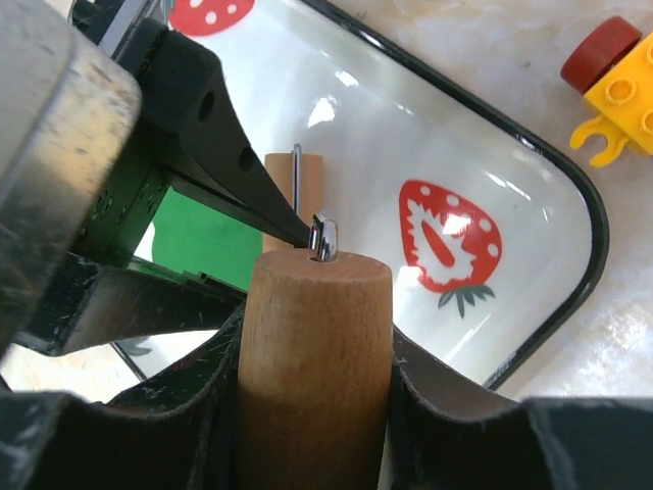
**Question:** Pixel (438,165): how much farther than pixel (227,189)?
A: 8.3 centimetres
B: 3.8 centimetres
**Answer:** A

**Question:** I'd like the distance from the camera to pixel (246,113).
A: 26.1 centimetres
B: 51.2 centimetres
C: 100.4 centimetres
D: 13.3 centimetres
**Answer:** A

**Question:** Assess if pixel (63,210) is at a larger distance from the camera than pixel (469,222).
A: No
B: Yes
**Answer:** A

